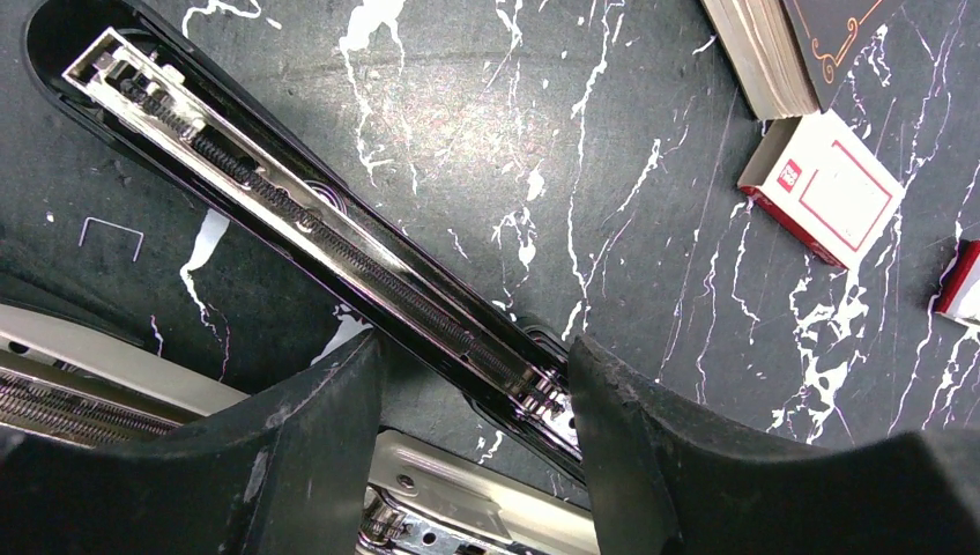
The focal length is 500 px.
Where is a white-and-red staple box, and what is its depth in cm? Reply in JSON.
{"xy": [828, 185], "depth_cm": 18.6}
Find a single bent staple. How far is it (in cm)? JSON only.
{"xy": [113, 223], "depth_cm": 12.6}
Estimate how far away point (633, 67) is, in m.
0.161
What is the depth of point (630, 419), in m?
0.086
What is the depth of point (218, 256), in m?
0.136
